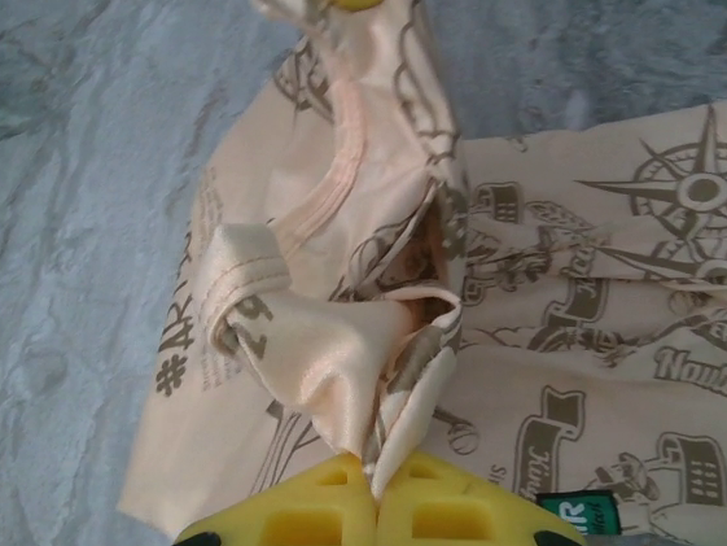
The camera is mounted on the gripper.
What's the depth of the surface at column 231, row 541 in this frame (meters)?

0.062m or so.

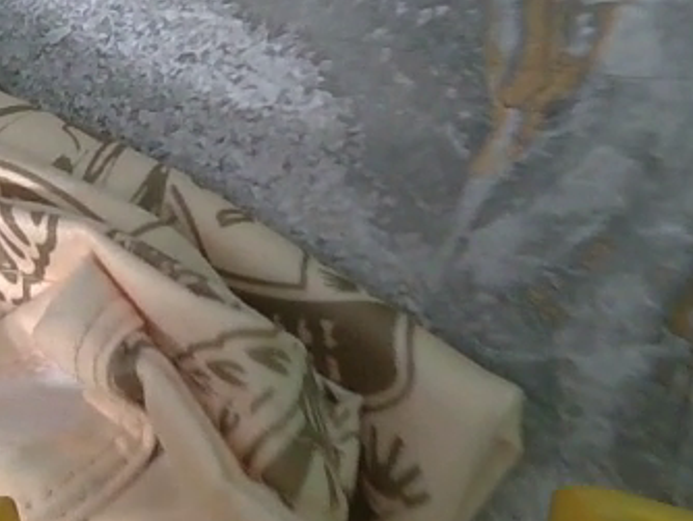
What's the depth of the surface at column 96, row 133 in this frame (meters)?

0.128m or so.

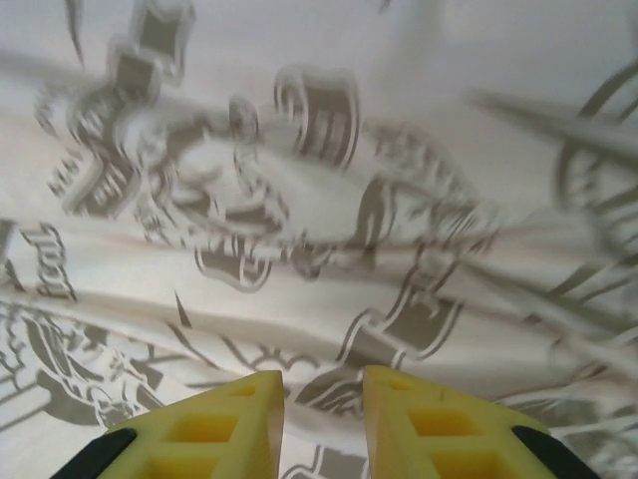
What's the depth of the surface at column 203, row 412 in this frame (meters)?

0.071m or so.

